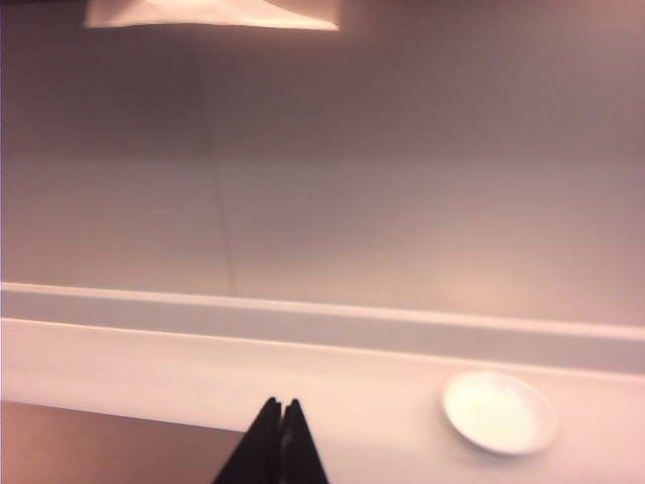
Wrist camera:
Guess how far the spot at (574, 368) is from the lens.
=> 517 mm.
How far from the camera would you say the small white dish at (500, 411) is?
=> 460 mm.
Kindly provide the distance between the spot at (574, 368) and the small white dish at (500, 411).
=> 122 mm.
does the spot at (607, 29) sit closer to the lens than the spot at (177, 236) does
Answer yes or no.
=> Yes.
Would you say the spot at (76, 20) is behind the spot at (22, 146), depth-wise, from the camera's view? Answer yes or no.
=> No.
